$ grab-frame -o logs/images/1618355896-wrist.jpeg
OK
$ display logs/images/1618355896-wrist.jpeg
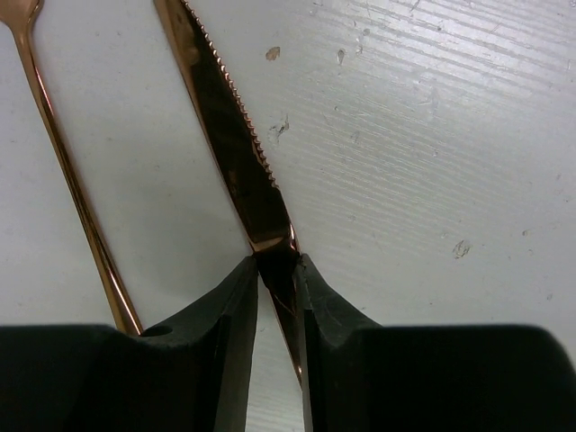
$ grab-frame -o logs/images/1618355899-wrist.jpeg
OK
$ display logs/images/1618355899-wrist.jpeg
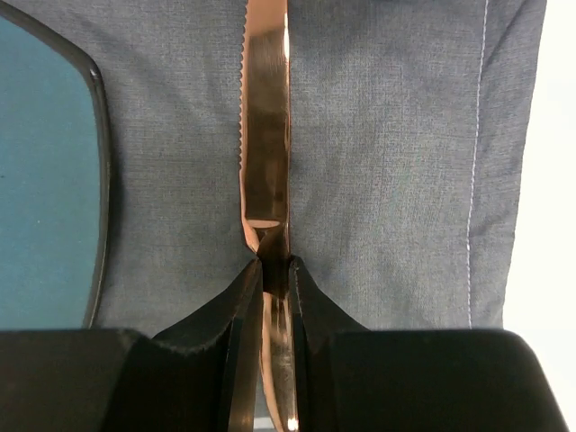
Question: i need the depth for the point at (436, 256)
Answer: approx. 14.9 centimeters

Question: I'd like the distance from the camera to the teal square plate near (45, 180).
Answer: approx. 13.0 centimeters

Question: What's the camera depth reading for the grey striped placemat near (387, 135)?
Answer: approx. 13.6 centimeters

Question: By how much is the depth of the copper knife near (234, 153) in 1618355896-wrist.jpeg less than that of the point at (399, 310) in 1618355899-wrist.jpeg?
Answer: 2.0 centimeters

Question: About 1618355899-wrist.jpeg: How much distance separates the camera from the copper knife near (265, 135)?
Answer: approx. 12.8 centimeters

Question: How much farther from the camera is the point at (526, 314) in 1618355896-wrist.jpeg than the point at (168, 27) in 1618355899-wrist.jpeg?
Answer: 2.6 centimeters

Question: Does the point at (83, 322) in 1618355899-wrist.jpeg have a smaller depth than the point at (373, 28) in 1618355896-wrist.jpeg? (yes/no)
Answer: no

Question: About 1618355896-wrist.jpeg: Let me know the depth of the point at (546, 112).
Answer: approx. 12.8 centimeters

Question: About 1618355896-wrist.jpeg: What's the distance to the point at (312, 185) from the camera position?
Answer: approx. 13.9 centimeters

